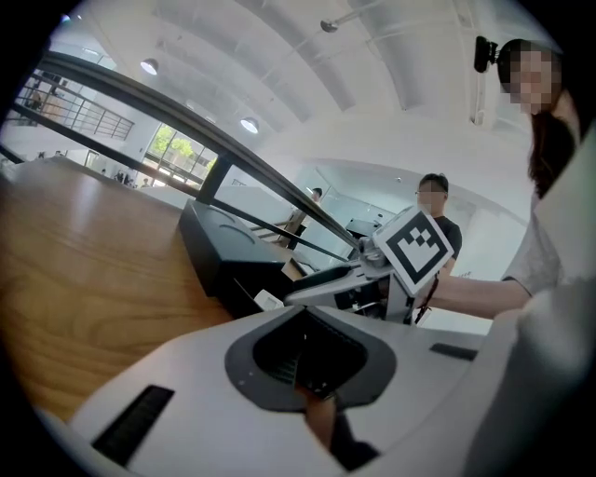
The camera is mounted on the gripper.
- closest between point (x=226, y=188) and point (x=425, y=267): Point (x=425, y=267)
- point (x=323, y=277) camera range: 20.8cm
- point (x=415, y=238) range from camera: 11.1cm
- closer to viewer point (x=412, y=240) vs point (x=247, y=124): Point (x=412, y=240)
